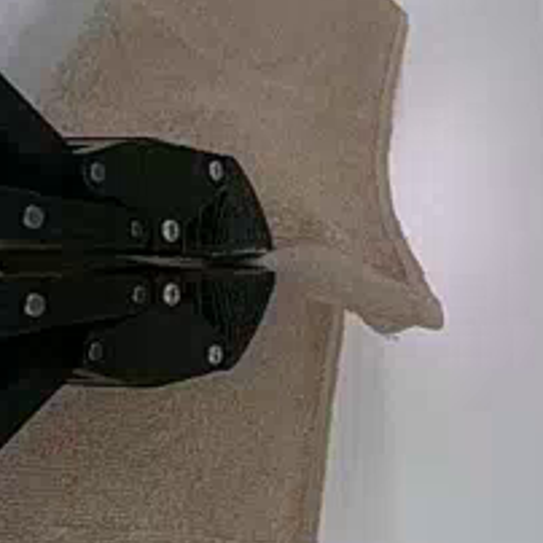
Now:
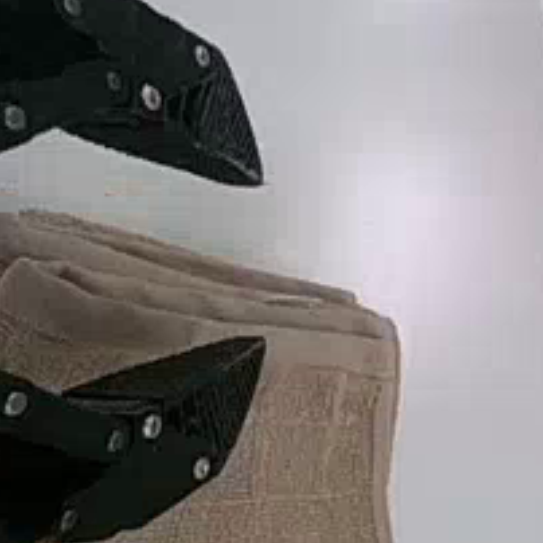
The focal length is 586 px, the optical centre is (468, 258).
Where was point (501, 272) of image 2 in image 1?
[504, 220]
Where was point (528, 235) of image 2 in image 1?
[529, 185]
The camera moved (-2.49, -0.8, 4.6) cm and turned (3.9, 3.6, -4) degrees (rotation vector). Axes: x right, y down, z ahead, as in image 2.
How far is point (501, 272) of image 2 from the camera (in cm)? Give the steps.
Match in image 1: (504, 220)
Lens distortion: small
With the camera's turn undone = (504, 220) rotated by (-3.9, -3.6, 4) degrees = (468, 261)
Parallax in x = 468 - 501 = -33 px
Pixels from centre = 468 - 468 = 0 px
Depth = (focal length * move right - pixels from centre * move ahead) / parallax = (586 * (-2.49) - 0 * 4.6) / (-33) = (-1459.14 - 0) / (-33) = -1459.14 / (-33) = 44.2 cm
